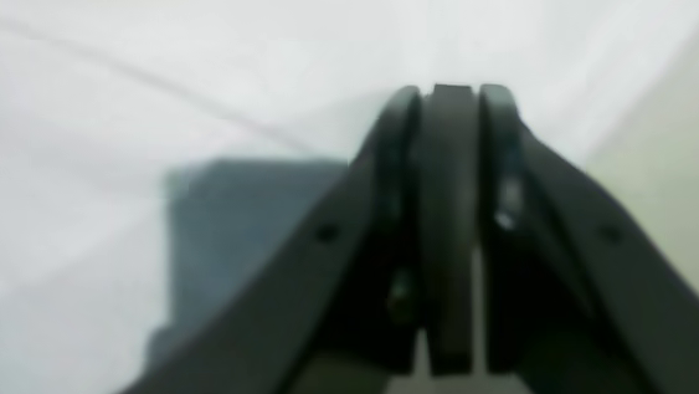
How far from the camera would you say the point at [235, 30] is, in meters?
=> I'd say 0.138 meters.
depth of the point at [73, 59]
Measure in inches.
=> The depth is 5.4 inches.
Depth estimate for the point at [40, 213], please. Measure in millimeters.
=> Depth: 141 millimeters.
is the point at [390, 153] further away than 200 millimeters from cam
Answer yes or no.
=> No
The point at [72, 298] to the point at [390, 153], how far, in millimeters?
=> 76 millimeters or so.
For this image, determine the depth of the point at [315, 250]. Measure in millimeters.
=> That's 86 millimeters.
